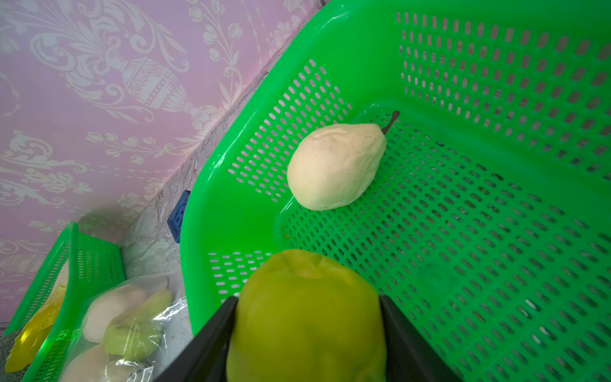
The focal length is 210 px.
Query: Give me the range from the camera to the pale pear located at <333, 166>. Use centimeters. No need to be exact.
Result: Looks like 16 cm.
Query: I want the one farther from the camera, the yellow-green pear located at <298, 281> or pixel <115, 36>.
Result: My answer is pixel <115, 36>.
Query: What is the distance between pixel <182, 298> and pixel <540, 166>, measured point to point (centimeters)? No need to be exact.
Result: Best guess: 44 cm.
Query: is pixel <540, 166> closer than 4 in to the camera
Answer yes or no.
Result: no
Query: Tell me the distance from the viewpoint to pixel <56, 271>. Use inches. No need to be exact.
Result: 19 in or so.
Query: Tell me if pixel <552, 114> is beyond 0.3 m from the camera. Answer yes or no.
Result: no
